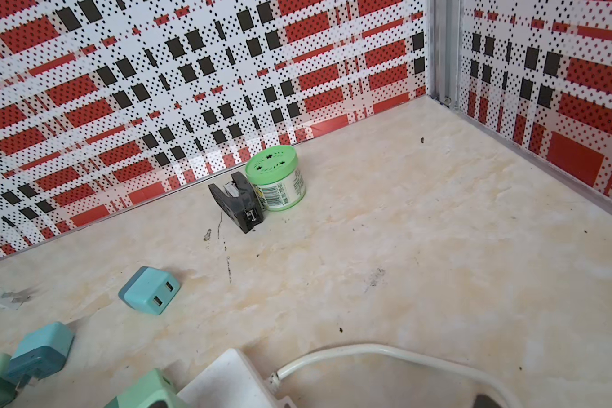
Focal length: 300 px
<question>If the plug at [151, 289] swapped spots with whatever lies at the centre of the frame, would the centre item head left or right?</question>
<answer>left</answer>
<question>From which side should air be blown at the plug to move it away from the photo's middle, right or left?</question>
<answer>right</answer>
